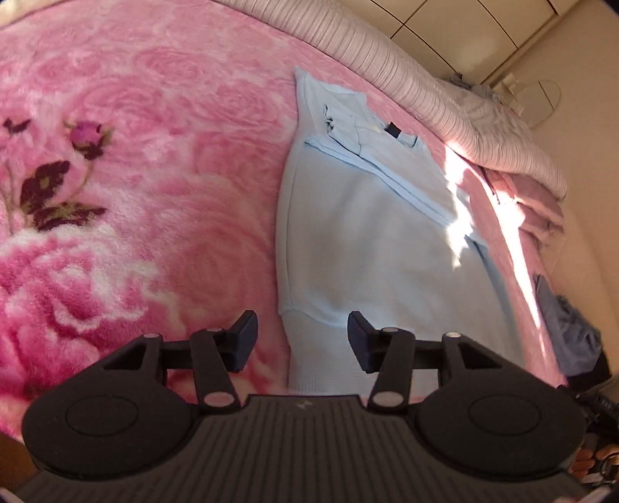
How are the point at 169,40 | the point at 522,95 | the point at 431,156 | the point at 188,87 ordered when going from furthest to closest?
the point at 522,95 → the point at 431,156 → the point at 169,40 → the point at 188,87

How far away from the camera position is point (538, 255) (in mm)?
957

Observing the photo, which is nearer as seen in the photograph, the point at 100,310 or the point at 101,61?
the point at 100,310

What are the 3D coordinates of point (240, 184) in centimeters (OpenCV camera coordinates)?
(-5.1, -5.3, 23.0)

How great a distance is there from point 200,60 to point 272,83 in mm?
118

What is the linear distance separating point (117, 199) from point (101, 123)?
0.278ft

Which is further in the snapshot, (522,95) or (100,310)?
(522,95)

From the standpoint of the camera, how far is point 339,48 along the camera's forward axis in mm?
596

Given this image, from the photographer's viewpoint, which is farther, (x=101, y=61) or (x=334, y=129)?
(x=334, y=129)

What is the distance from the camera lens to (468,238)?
474mm

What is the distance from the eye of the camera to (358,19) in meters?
0.807

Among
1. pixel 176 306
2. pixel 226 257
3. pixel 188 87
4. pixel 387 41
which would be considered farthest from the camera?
pixel 387 41

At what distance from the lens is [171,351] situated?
86 mm

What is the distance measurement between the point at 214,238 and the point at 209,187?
0.152 ft

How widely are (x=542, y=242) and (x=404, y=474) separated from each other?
1.417 metres

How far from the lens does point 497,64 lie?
1596mm

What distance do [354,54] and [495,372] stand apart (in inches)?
30.03

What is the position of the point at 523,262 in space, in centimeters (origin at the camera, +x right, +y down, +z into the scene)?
(72.5, 4.4, 74.5)

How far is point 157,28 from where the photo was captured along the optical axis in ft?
1.011

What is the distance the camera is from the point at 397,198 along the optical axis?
37.6cm

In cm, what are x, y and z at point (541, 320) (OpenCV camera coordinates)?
(68.6, 20.8, 59.8)

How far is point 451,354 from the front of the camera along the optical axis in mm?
77

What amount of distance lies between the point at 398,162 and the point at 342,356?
0.361 meters
